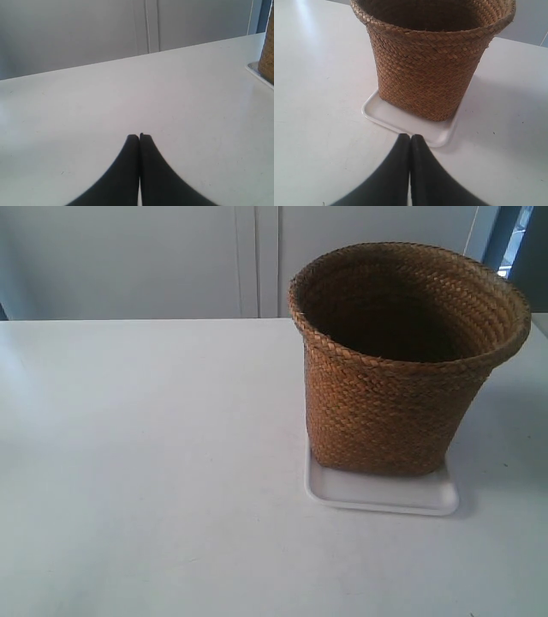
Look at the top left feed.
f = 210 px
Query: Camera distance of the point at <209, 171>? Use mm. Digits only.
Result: 289
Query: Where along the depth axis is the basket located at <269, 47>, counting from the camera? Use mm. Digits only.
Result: 456
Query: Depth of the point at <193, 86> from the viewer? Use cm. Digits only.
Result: 51.1
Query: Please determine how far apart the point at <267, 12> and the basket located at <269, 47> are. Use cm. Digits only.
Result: 89.4
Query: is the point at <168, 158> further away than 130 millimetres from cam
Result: yes
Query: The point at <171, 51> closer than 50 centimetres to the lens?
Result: no
